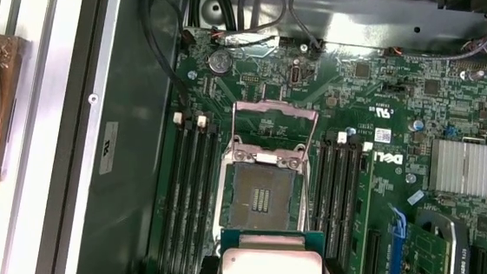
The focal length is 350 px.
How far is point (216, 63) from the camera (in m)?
0.303
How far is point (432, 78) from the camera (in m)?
0.292
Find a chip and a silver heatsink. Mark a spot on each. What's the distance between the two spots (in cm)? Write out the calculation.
Chip: at (431, 85), depth ~ 29.1 cm
Silver heatsink: at (463, 166), depth ~ 27.3 cm
Offset across the image ~ 6.7 cm
Depth offset = 29.1 - 27.3 = 1.8 cm
Total distance = sqrt(offset across the image**2 + depth offset**2) = sqrt(6.7**2 + 1.8**2) = 6.9 cm
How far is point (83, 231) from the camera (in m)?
0.157
